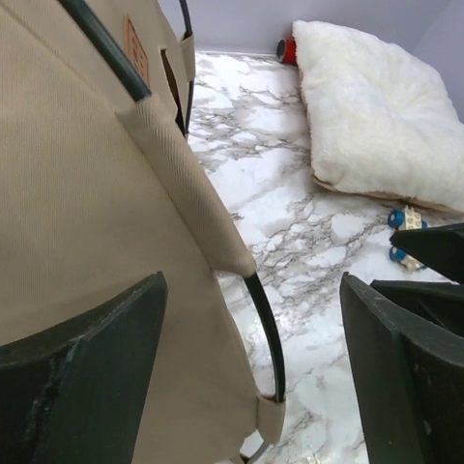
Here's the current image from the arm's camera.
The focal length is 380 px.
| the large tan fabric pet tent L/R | Left |
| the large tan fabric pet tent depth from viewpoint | 0.13 metres |
